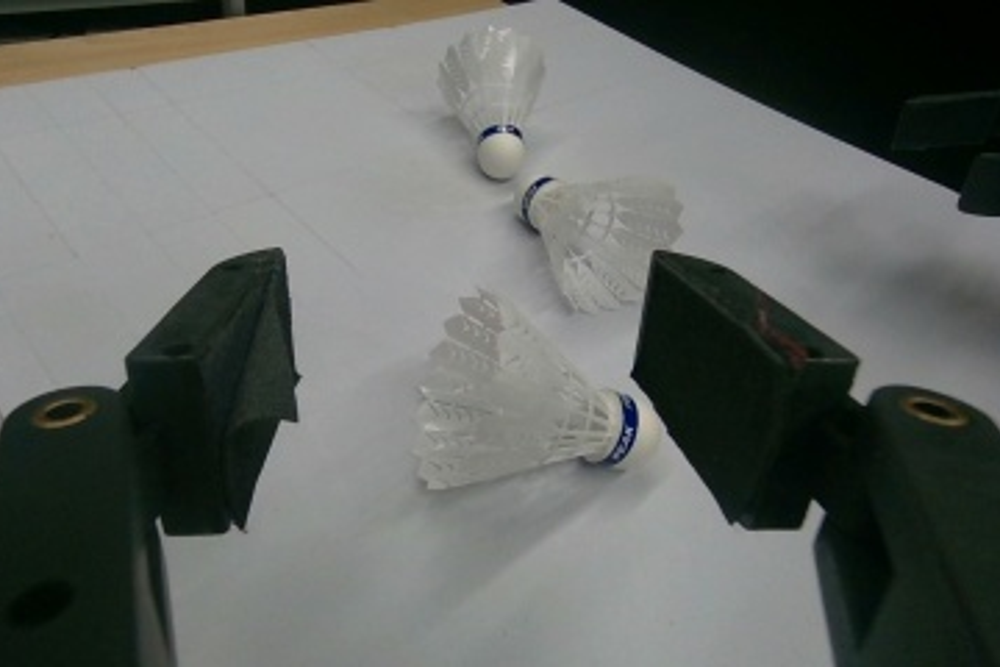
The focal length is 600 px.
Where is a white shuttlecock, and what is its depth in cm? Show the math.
Position in the image: (490, 68)
Edges: (443, 89), (529, 110)
Size in the image = sqrt((529 - 443)^2 + (110 - 89)^2) = 89 px
Real size: about 5.4 cm
Depth = focal length * real size / size in the image = 600 * 5.4 / 89 = 36.4 cm
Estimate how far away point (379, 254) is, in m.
0.277
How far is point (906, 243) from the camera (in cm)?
35.9
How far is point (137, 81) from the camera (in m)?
0.354
